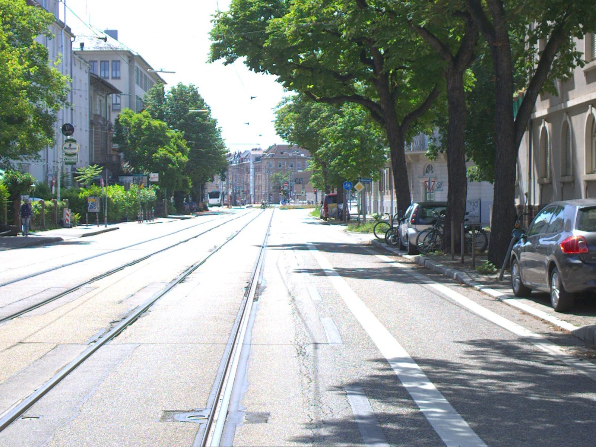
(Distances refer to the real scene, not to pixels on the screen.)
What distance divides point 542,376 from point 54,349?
4.84 metres

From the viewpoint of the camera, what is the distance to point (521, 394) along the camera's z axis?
10121mm

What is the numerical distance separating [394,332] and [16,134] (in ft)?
114

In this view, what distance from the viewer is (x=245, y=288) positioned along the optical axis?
20722 mm

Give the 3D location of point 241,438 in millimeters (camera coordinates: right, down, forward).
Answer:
(-361, 1357, 8086)

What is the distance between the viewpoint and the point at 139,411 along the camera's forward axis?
910 centimetres

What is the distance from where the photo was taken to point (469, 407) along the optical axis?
950 cm

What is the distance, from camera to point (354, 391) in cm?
1002

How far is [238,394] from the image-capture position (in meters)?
10.3

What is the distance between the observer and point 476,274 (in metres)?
23.9

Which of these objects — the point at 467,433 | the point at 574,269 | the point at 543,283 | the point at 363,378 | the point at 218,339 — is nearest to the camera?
the point at 467,433

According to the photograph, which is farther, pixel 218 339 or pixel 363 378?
pixel 218 339

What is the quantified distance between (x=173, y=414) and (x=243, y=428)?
1.94ft

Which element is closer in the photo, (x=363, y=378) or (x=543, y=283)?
(x=363, y=378)

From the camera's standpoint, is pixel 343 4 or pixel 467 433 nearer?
pixel 467 433

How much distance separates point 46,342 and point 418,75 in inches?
1374

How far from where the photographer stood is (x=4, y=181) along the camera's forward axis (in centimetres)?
5398

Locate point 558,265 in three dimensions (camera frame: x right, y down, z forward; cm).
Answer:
(361, 58, 1771)

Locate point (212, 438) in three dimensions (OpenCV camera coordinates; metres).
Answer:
(-0.54, 1.36, 8.09)

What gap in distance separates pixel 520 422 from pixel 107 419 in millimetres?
2848

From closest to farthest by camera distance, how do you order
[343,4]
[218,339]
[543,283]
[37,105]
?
[218,339]
[543,283]
[343,4]
[37,105]

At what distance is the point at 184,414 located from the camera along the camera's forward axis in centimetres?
907

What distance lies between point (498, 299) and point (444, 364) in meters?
7.73
